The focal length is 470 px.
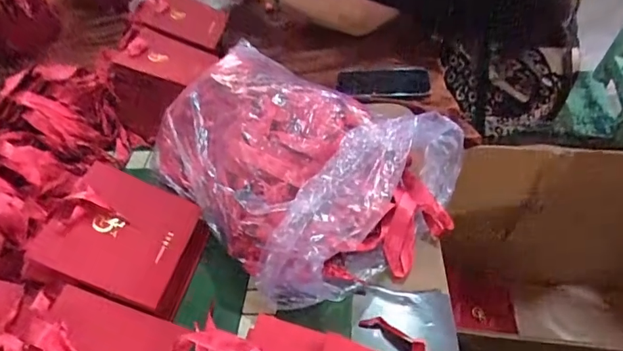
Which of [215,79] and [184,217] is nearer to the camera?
[184,217]

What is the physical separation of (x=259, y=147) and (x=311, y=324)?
20.7cm

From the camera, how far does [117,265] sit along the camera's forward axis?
0.503 meters

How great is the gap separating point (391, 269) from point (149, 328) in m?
0.270

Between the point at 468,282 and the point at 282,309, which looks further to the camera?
the point at 468,282

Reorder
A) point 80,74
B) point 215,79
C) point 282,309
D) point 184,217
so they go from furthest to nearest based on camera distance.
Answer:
point 80,74
point 215,79
point 184,217
point 282,309

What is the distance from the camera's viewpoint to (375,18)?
3.345ft

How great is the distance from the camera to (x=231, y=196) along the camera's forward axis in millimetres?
513

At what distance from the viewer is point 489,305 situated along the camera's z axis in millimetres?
1077

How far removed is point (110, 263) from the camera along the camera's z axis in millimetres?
502

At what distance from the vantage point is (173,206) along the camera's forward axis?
562 mm

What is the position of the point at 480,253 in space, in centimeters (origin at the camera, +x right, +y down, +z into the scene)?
(36.6, 16.9, 101.3)

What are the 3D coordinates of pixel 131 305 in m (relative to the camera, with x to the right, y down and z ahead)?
(-0.187, 0.135, 0.484)

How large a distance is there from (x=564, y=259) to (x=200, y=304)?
827 millimetres

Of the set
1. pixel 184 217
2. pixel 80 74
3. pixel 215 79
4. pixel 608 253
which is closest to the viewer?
pixel 184 217

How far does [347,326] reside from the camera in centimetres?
52.1

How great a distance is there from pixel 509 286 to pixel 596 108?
45.1 cm

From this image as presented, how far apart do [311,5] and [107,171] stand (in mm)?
678

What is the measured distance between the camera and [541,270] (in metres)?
1.026

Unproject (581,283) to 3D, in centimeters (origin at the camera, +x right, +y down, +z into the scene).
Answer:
(60.0, 24.0, 103.8)

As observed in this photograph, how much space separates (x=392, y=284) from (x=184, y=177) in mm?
293

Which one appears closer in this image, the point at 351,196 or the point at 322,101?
the point at 351,196

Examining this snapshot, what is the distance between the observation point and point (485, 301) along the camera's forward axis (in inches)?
42.34
